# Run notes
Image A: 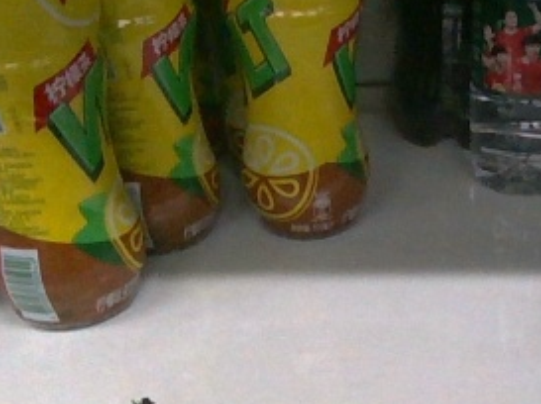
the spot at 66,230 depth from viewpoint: 344mm
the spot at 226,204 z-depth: 465mm
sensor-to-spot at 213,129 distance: 456mm
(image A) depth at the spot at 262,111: 396mm
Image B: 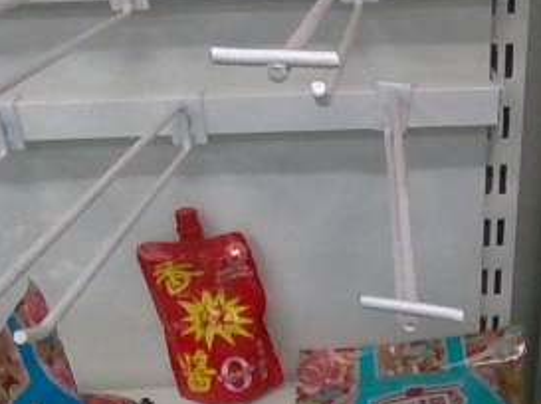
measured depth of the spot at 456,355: 664mm
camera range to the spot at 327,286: 672mm
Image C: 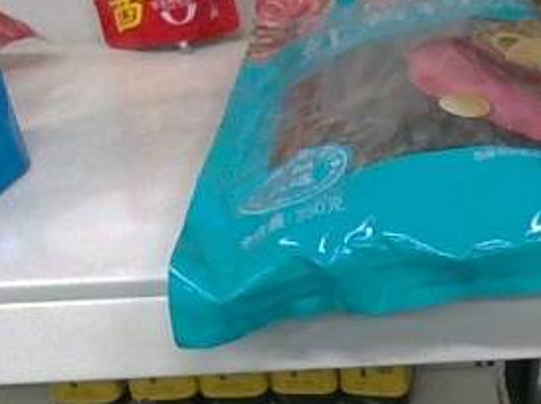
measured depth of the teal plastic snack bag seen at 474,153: 267mm
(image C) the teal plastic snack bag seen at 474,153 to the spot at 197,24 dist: 333mm
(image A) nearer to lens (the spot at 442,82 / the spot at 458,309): The spot at 458,309
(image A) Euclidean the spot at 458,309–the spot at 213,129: 176mm
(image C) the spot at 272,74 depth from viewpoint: 432mm
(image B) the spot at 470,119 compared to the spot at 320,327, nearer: The spot at 470,119
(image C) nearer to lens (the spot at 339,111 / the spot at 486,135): The spot at 486,135
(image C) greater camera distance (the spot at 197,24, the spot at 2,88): The spot at 197,24
